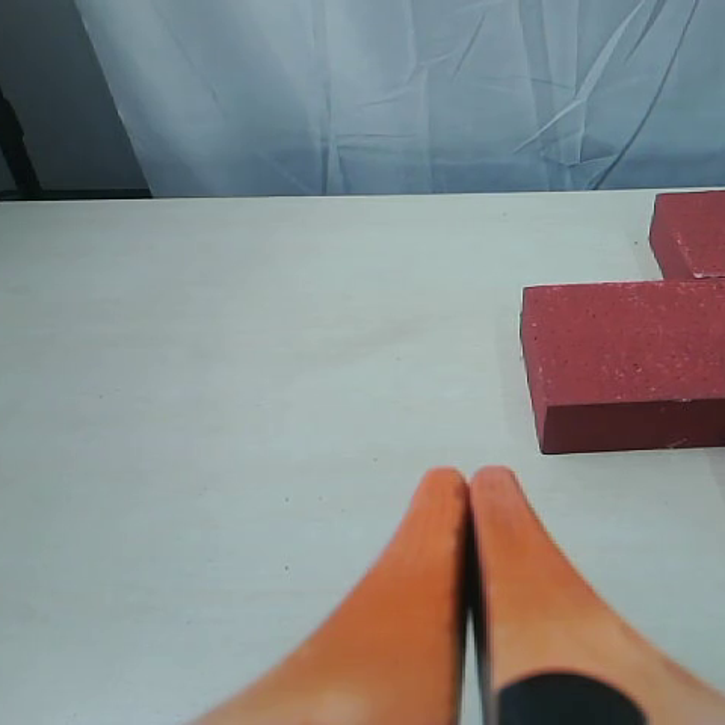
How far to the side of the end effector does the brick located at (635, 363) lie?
It comes to 11.4 cm to the right.
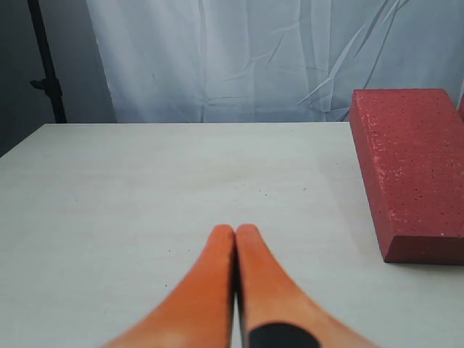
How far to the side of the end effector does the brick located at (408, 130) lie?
It comes to 21.2 cm to the right.
